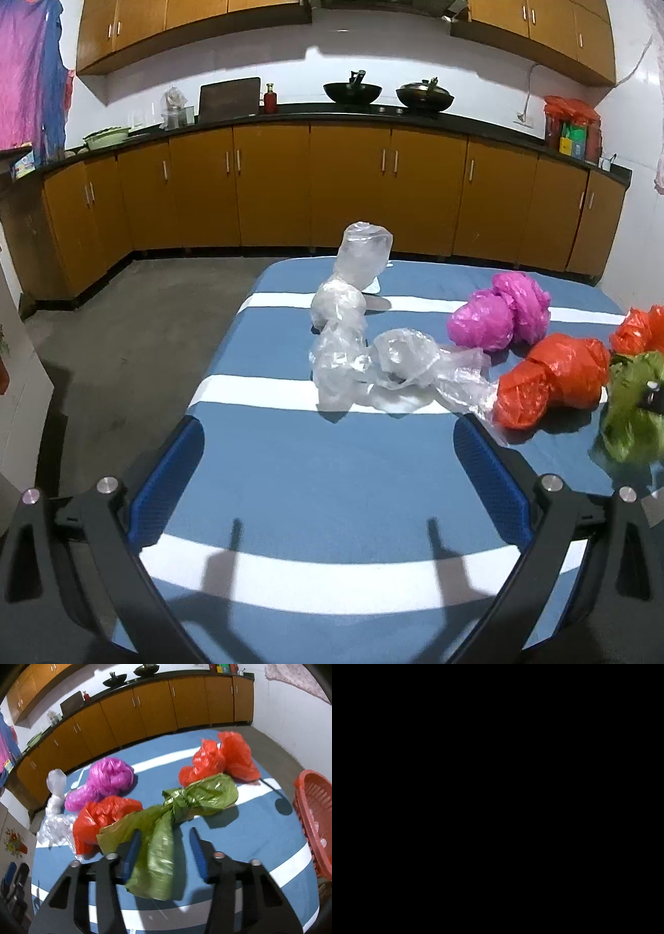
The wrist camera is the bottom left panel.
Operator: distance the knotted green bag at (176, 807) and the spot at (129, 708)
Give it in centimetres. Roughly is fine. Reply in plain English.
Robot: The estimated distance from the spot at (129, 708) to the knotted green bag at (176, 807) is 138 centimetres.
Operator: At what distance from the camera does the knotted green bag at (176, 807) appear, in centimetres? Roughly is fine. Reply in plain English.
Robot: The distance from the camera to the knotted green bag at (176, 807) is 14 centimetres.
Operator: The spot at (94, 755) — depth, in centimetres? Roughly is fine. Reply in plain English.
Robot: Relative to the camera, the spot at (94, 755) sits at a depth of 137 centimetres.
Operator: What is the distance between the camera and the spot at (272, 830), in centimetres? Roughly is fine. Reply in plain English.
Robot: The spot at (272, 830) appears at a camera distance of 12 centimetres.
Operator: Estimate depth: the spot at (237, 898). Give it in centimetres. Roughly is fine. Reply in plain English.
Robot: From where the picture was taken, the spot at (237, 898) is about 8 centimetres away.
